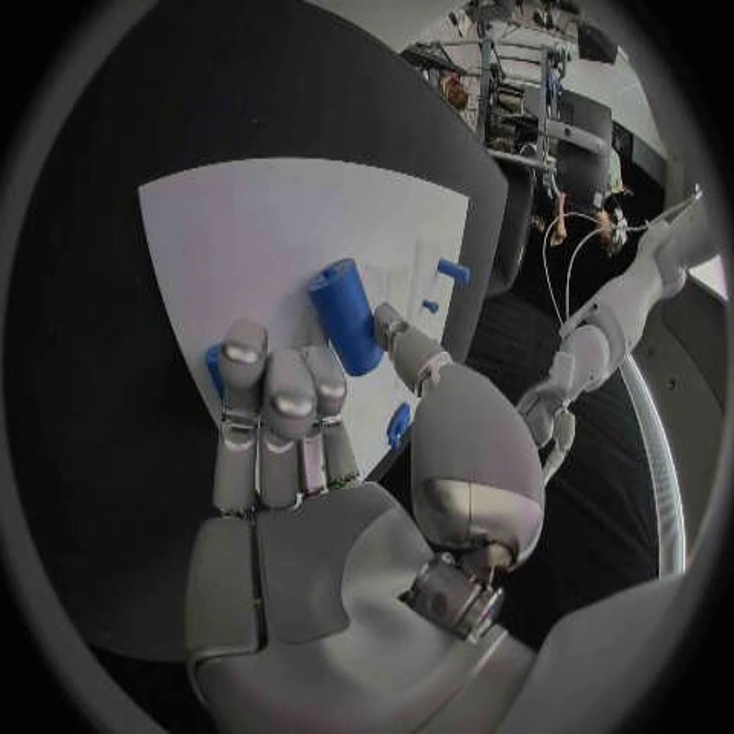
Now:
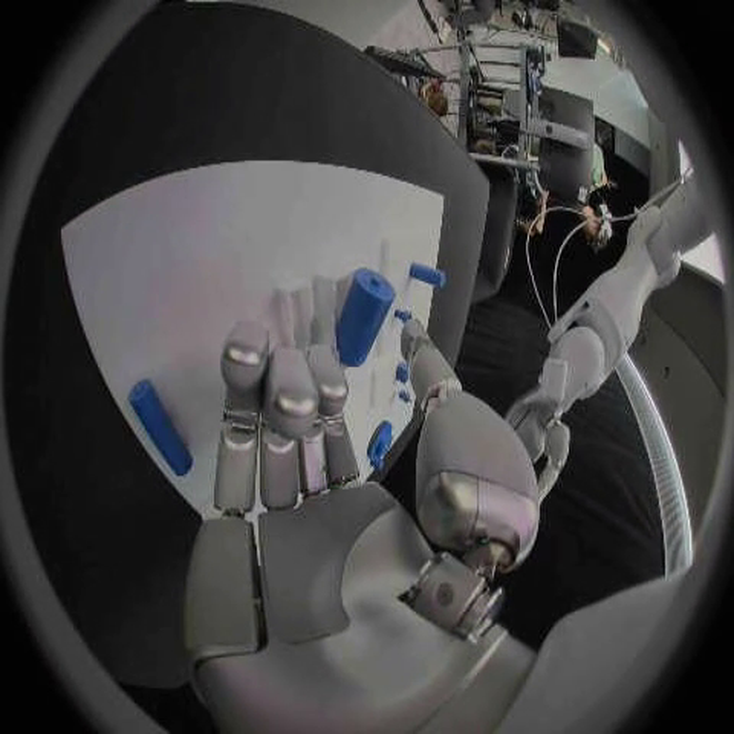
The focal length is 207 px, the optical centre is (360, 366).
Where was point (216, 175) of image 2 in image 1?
[291, 167]
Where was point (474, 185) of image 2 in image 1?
[495, 186]
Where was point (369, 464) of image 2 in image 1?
[387, 442]
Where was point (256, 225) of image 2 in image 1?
[321, 216]
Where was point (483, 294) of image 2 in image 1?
[497, 290]
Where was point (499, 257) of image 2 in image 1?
[513, 255]
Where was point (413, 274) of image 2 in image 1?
[441, 269]
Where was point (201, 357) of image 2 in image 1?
[266, 328]
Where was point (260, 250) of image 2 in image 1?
[324, 238]
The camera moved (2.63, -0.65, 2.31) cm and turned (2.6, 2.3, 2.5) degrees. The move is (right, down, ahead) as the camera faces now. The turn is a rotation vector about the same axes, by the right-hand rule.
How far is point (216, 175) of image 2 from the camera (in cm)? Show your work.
In image 1: (291, 167)
Lens distortion: too large to triangulate
Estimated depth ~ 7.2 cm
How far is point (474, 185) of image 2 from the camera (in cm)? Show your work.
In image 1: (495, 186)
Lens distortion: too large to triangulate
Estimated depth ~ 35.5 cm
